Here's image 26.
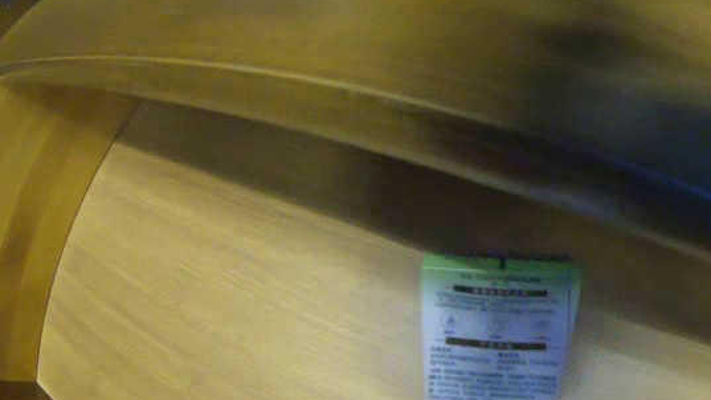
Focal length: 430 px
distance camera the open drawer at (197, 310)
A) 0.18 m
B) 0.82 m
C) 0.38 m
A

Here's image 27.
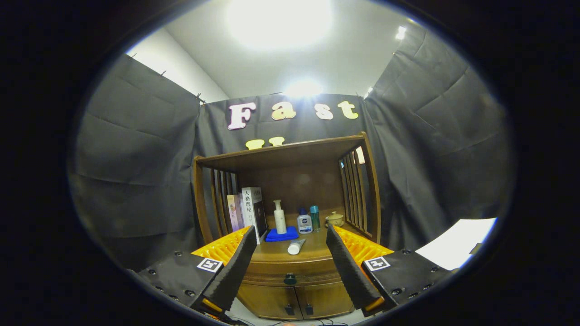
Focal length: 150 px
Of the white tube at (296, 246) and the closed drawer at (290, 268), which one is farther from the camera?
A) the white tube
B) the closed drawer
A

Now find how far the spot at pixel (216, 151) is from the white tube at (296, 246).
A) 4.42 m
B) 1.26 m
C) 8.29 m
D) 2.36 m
B

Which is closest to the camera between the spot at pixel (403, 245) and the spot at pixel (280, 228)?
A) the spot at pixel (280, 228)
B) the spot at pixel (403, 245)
A

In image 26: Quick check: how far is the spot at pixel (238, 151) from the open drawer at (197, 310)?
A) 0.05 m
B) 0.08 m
B

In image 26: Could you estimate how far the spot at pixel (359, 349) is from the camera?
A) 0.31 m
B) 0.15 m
B

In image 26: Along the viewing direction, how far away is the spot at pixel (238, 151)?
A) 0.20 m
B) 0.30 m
A

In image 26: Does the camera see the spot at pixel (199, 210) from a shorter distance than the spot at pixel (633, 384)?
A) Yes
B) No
B

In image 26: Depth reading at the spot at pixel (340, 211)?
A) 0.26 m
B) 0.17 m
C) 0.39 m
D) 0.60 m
B

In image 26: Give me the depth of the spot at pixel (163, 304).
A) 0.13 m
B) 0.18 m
B

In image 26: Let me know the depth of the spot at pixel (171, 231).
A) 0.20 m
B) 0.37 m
A

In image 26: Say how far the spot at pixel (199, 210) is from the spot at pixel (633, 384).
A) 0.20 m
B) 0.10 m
A

